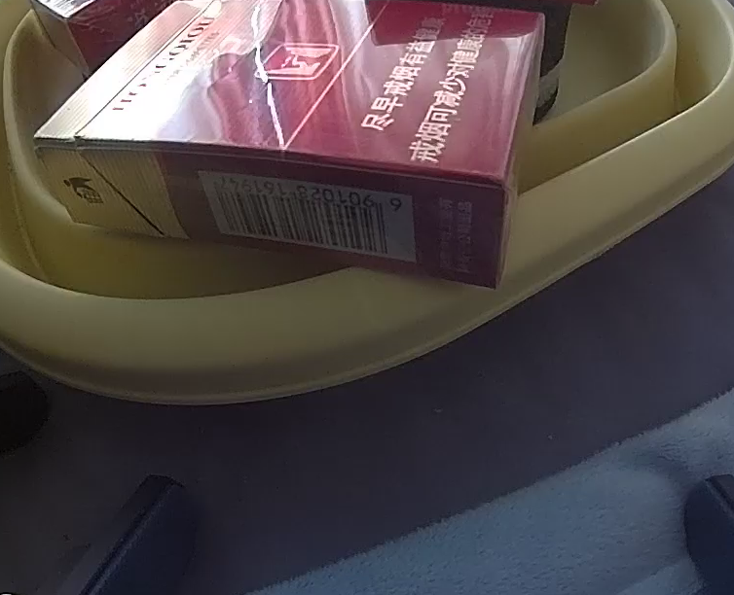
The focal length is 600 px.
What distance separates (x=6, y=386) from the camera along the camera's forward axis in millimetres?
108

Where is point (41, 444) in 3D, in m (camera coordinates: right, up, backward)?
(-0.073, -0.032, -0.115)

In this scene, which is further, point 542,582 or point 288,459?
point 288,459

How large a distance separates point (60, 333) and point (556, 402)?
91mm

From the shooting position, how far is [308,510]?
0.104m

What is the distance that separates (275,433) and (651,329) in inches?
3.15

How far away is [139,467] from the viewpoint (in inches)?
4.36

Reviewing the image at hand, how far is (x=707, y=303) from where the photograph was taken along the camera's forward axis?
0.118 meters

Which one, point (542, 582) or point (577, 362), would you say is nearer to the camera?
point (542, 582)

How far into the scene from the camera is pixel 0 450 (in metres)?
0.107

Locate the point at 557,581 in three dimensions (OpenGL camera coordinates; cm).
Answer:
(2.8, -4.3, -7.9)

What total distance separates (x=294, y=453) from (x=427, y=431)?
0.026m

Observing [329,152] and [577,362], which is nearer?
[329,152]

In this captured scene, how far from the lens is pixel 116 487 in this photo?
4.27 inches

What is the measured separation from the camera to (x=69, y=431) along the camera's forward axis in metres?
0.117

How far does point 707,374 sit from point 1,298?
0.135 meters

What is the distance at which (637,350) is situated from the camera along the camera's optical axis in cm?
11.3

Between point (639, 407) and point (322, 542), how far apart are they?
65mm

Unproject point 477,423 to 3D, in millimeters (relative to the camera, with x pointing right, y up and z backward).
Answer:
(21, -24, -112)

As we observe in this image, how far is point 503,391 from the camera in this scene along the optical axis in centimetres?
11.5

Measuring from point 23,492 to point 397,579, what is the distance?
0.082 m
